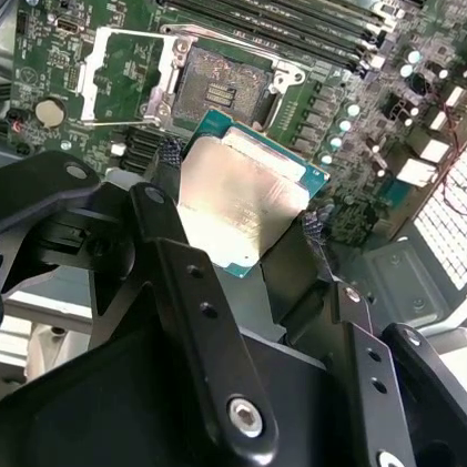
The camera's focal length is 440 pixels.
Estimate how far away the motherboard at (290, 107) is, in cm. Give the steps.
True size ≈ 31.5 cm
Opposite edges: (12, 107), (462, 107)
Apparent size = 462 - 12 = 450 px
Distance from the camera = focal length · true size / apparent size = 440 · 31.5 / 450 = 30.8 cm
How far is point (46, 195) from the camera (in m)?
0.09
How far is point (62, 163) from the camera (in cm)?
10.4
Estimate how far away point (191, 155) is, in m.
0.14
